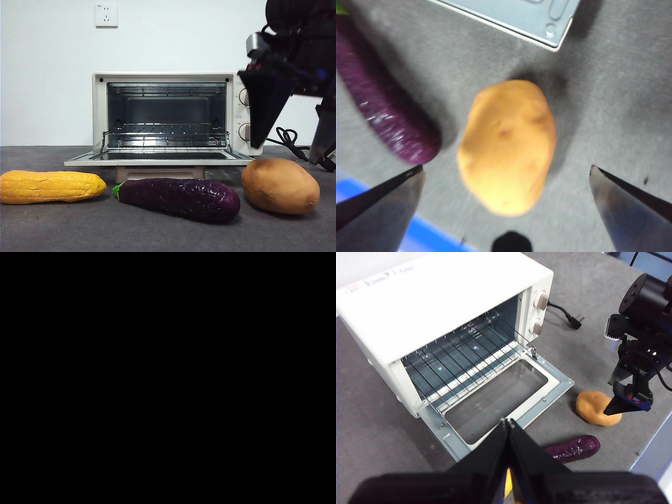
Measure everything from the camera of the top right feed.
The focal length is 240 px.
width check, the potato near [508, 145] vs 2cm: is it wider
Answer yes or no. yes
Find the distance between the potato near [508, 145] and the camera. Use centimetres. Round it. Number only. 14
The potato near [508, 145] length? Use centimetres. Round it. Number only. 9
